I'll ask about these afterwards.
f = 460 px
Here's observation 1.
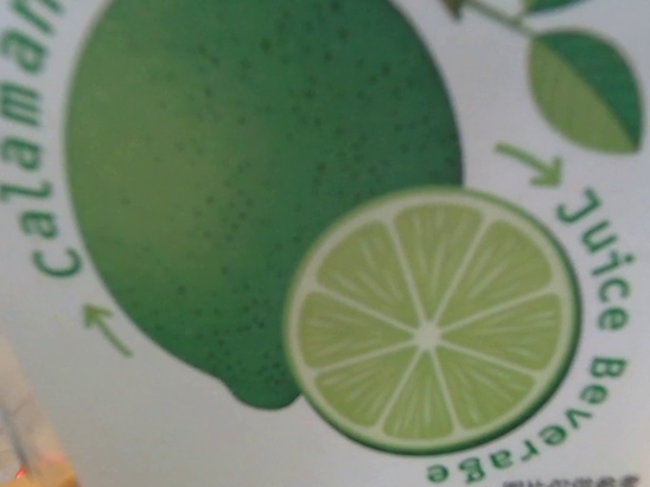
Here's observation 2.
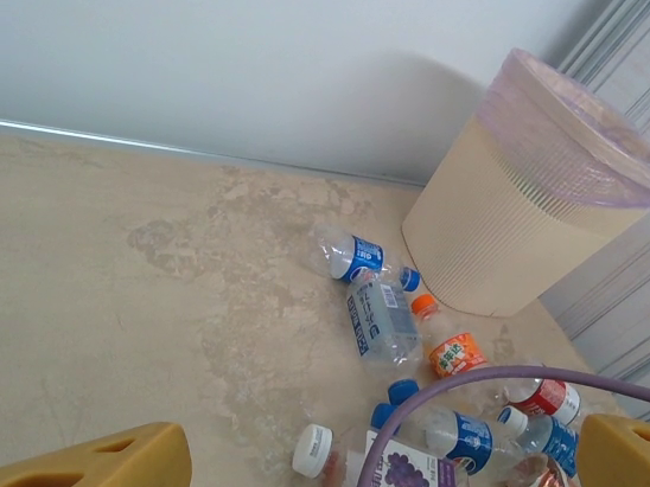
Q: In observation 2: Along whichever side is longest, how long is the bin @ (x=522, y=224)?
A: In real life, the bin @ (x=522, y=224) is about 15.6 inches long.
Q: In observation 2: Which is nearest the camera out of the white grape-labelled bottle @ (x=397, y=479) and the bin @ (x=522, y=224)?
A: Between the white grape-labelled bottle @ (x=397, y=479) and the bin @ (x=522, y=224), the lens is nearest to the white grape-labelled bottle.
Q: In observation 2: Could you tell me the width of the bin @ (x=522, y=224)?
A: The real width of the bin @ (x=522, y=224) is roughly 9.6 inches.
